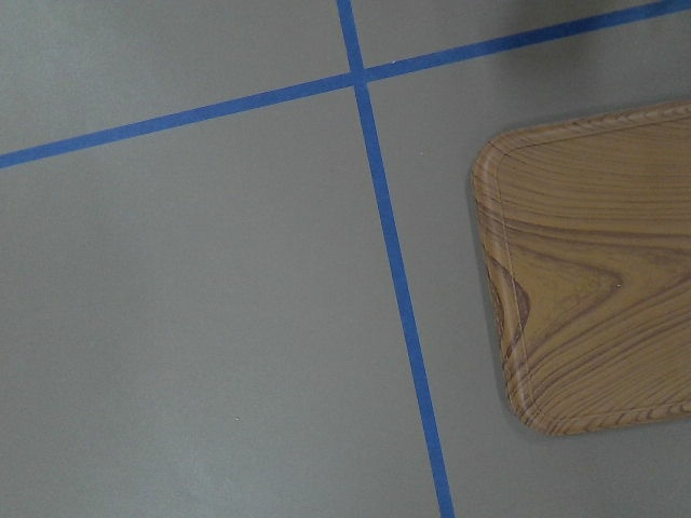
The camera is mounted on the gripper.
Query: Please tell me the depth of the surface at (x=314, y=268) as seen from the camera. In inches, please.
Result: Approximately 14.7 inches.
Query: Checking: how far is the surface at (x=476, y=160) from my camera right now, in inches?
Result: Approximately 14.0 inches.
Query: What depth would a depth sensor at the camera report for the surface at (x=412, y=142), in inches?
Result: Approximately 14.4 inches.
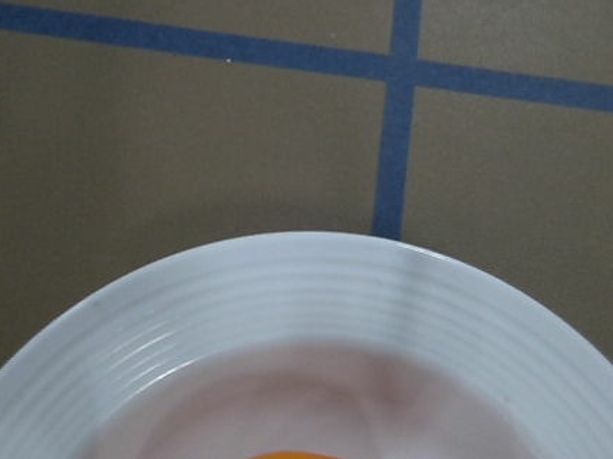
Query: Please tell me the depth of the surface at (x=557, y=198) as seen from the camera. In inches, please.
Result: Approximately 9.2 inches.
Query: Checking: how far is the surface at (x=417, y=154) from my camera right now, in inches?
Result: Approximately 9.1 inches.
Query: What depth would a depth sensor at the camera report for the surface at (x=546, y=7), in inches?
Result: Approximately 9.7 inches.
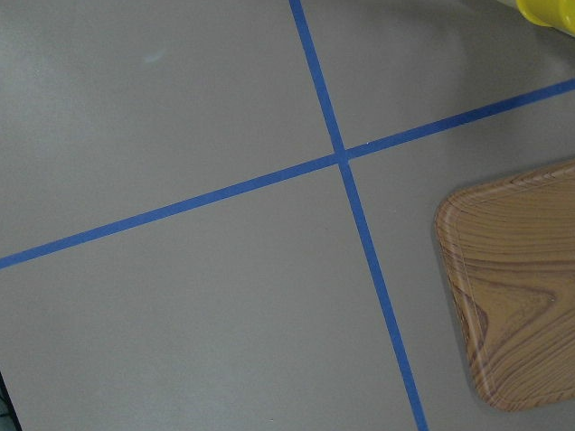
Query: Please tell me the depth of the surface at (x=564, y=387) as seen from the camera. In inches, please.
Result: Approximately 15.4 inches.
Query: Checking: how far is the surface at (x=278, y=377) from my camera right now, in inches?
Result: Approximately 16.5 inches.
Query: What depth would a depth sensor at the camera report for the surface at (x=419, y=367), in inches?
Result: Approximately 16.2 inches.
